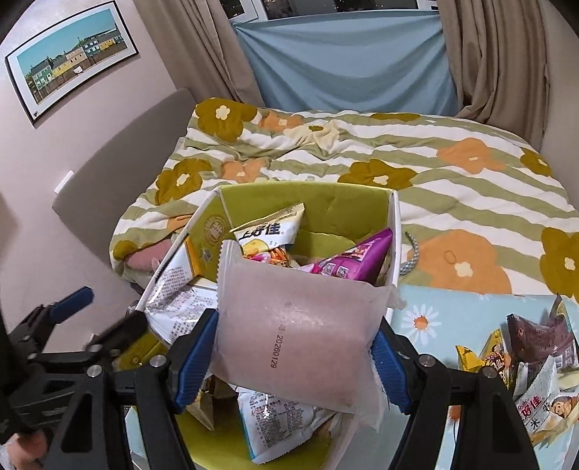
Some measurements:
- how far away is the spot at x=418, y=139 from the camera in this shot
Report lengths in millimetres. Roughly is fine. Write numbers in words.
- seven hundred eighty-one millimetres
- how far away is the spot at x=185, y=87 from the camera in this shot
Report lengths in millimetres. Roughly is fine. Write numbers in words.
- one thousand two hundred thirty-eight millimetres
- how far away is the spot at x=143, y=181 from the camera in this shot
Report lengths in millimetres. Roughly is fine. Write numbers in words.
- one thousand forty-three millimetres
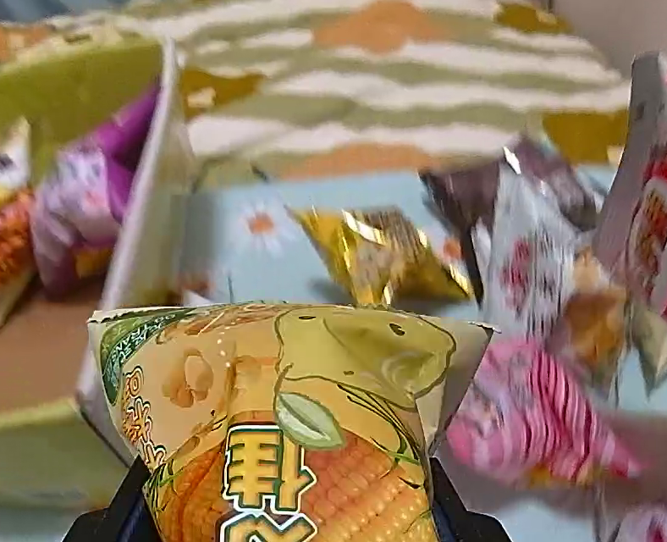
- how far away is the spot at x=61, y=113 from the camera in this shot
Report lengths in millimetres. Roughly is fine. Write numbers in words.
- three hundred eighty-two millimetres
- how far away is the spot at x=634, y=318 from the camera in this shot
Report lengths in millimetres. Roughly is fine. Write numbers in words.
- three hundred eleven millimetres
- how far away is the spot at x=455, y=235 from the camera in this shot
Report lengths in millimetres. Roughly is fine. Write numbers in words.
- three hundred eighty-one millimetres
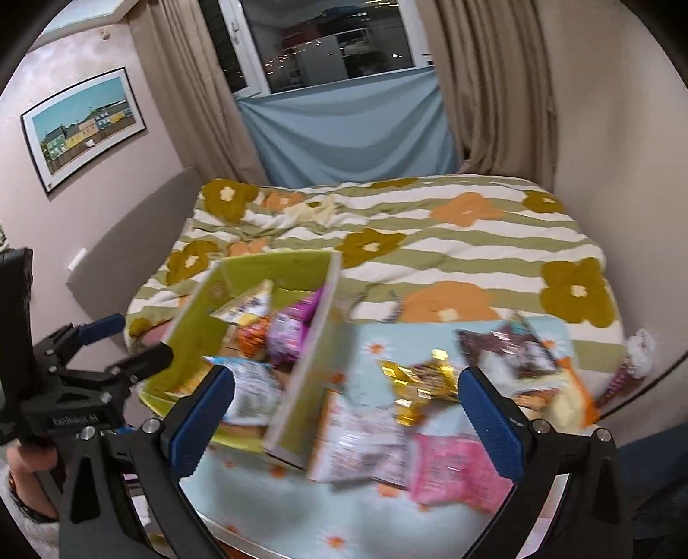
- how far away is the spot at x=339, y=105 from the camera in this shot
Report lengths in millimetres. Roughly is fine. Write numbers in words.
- one thousand two hundred seventy-two millimetres
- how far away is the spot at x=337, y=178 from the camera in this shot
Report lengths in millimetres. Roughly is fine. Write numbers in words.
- one thousand six hundred three millimetres
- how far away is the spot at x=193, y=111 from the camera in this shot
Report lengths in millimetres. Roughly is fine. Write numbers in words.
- one thousand one hundred forty-four millimetres
